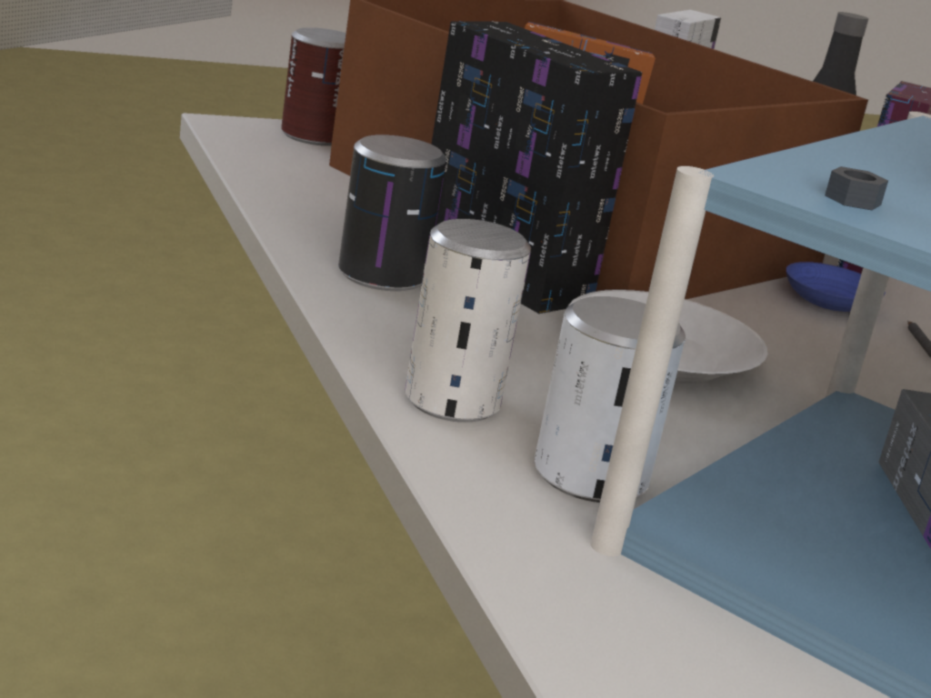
Operator: What distance is the box near (535, 148) from the camera at? In cm, please.
Robot: Approx. 109.5 cm.
Operator: How much distance separates the camera from the can near (595, 395)? In cm, please.
Robot: Approx. 81.7 cm.
Operator: What's the distance from my viewpoint to the nut near (856, 188)? In cm, please.
Robot: Approx. 69.4 cm.
Operator: Give me the depth of pixel (205, 418). In cm, please.
Robot: Approx. 286.3 cm.
Operator: What is the distance between the camera and pixel (365, 168)? In cm, please.
Robot: Approx. 107.8 cm.
Operator: Which is nearer to us in this shot, pixel (675, 388) or pixel (841, 665)?
Robot: Pixel (841, 665).
Operator: What distance separates pixel (515, 344) from the camera? In cm, please.
Robot: Approx. 105.6 cm.
Operator: Estimate the true distance between the can near (595, 395) and the nut near (856, 188). In cm, please.
Robot: Approx. 20.3 cm.
